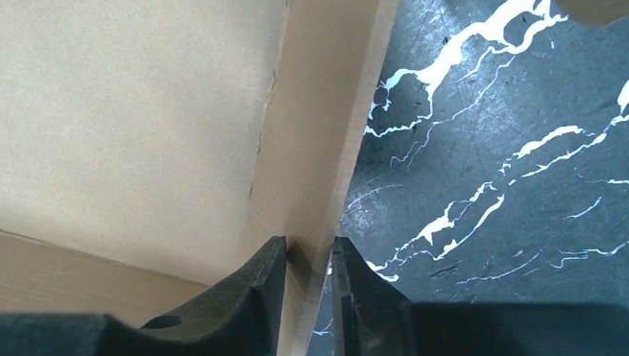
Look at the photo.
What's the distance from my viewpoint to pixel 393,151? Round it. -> Approx. 18 cm
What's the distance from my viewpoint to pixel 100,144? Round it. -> Approx. 20 cm
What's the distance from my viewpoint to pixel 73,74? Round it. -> Approx. 19 cm
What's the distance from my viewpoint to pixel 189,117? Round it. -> Approx. 19 cm
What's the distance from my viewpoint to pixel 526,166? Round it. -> Approx. 18 cm
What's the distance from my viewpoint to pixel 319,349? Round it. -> Approx. 23 cm
